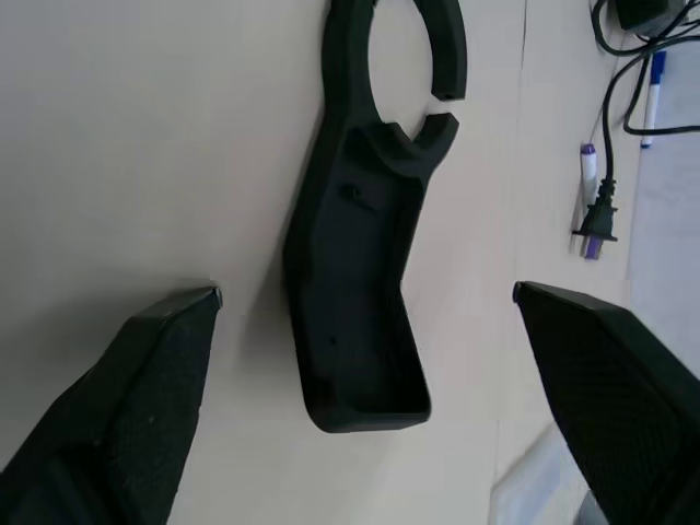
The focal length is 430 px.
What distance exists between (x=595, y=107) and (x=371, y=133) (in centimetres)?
33.5

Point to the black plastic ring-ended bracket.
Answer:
[365, 252]

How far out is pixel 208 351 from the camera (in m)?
0.087

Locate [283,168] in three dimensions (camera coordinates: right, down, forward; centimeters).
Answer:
(-1.6, -2.5, 11.6)

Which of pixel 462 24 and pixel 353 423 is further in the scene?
pixel 462 24

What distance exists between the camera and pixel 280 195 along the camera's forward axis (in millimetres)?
116

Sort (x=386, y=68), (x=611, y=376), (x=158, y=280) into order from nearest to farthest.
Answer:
(x=611, y=376) → (x=158, y=280) → (x=386, y=68)

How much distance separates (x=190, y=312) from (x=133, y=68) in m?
0.050

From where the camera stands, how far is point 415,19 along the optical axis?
0.149 meters

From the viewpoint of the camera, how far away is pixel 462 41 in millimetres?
157

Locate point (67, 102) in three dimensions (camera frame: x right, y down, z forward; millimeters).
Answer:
(-51, -29, 78)

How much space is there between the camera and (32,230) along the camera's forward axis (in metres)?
0.077

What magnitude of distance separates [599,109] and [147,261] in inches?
16.27

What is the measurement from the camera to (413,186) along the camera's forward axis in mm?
146

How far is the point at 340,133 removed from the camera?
118 millimetres

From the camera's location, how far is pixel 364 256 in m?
0.134

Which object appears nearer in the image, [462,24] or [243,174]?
[243,174]

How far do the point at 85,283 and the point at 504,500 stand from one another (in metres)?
0.298
